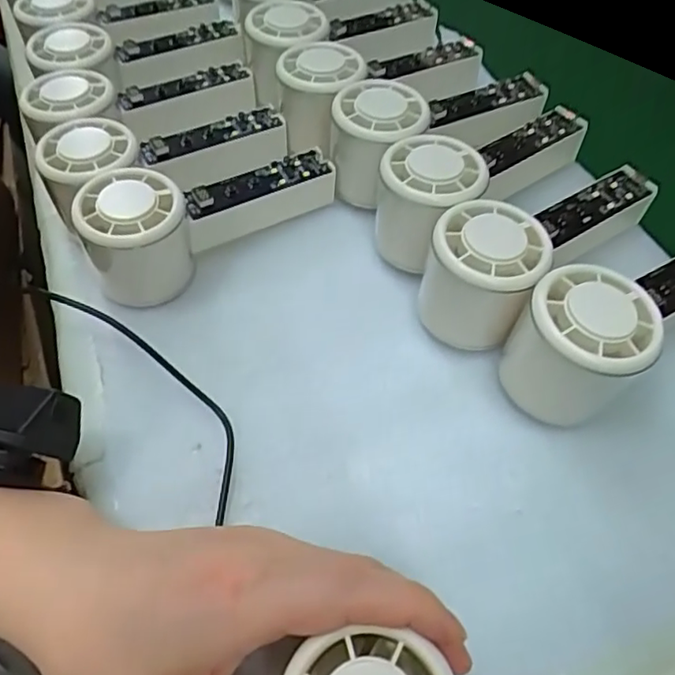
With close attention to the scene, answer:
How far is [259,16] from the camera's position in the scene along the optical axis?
0.409 m

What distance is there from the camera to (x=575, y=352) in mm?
254

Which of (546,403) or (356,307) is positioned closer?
(546,403)

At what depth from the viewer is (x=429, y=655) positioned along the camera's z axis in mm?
195

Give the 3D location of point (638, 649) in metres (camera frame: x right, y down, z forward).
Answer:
(0.119, 0.123, 0.242)

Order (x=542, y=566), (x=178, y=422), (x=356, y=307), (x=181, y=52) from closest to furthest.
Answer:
1. (x=542, y=566)
2. (x=178, y=422)
3. (x=356, y=307)
4. (x=181, y=52)

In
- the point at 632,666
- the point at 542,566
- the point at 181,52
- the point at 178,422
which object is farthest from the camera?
the point at 181,52

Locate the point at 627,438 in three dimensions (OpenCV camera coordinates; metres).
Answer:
(0.135, 0.047, 0.284)

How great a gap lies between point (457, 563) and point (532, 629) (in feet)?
0.127

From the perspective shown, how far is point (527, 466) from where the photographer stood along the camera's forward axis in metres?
0.290

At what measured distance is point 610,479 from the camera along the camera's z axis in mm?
279

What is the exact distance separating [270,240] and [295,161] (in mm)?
50

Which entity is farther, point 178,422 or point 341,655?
point 178,422

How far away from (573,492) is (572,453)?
18 mm

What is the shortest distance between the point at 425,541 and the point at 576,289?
5.16 inches

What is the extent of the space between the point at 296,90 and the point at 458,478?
0.259 meters

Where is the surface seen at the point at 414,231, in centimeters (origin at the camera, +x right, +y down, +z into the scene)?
(4.2, -5.7, 33.1)

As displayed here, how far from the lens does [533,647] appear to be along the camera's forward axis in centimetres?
24.7

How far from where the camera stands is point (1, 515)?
0.798 ft

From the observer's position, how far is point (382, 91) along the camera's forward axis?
1.203 feet

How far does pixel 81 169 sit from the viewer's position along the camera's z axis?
33.9 centimetres

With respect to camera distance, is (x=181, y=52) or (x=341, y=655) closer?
(x=341, y=655)
